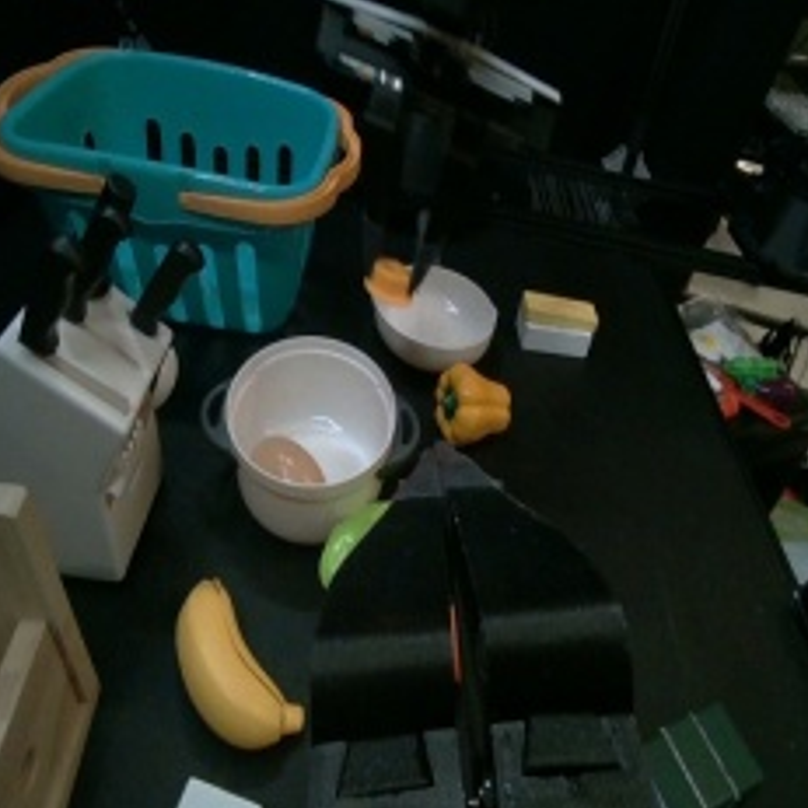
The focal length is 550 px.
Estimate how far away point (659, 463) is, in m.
0.460
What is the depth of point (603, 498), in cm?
42.6
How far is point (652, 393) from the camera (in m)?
0.512
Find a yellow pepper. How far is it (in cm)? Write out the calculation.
Position in the image: (470, 407)
Endpoints: (438, 404), (508, 404)
Span in pixels = 508 − 438 = 70 px
Actual span ≈ 5.6 cm
Distance from the camera = focal length × actual span / span in pixels = 550 × 5.6 / 70 = 44.0 cm
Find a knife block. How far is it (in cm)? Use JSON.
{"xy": [78, 424], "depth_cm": 25.3}
